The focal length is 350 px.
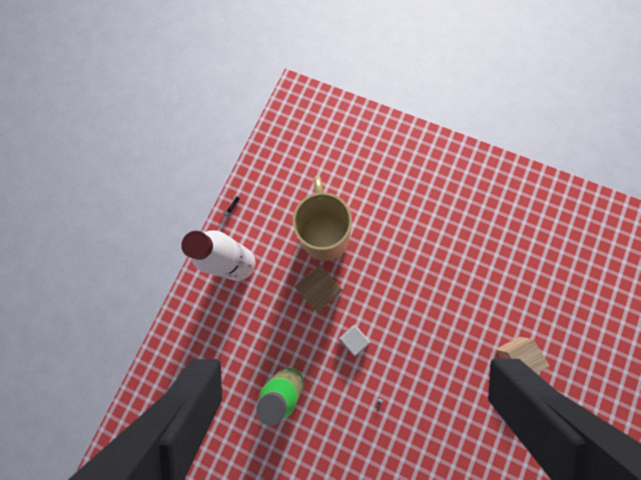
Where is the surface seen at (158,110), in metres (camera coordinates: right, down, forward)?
(-0.732, -0.587, 1.603)

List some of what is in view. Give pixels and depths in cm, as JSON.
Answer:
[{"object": "cube", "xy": [525, 353], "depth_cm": 45.1}, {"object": "mug", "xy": [323, 224], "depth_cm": 53.2}, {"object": "bottle", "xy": [279, 396], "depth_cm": 37.3}, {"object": "bolt", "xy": [231, 207], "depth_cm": 54.0}, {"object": "block", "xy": [318, 288], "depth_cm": 47.2}]

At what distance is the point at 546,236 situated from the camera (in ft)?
1.687

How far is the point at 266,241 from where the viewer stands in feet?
1.757

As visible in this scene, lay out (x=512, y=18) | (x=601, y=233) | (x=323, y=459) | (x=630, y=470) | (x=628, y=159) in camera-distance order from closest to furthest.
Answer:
(x=630, y=470), (x=323, y=459), (x=601, y=233), (x=628, y=159), (x=512, y=18)

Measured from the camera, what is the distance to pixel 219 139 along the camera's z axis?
155.9cm

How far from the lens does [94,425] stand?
1357mm

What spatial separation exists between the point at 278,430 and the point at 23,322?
1.510 metres

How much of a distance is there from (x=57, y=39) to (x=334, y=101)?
187.0cm

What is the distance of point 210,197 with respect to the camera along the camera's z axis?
150.9cm

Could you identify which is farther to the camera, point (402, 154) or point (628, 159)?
point (628, 159)

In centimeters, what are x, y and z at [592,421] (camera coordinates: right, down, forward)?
(5.9, 3.9, 7.6)

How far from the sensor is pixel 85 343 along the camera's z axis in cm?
141.9

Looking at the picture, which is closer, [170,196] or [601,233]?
[601,233]

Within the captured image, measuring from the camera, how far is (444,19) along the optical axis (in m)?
1.612

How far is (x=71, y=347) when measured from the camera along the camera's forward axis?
1.419 metres

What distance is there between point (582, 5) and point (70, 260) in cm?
250.1

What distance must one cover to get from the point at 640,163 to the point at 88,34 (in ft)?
8.267
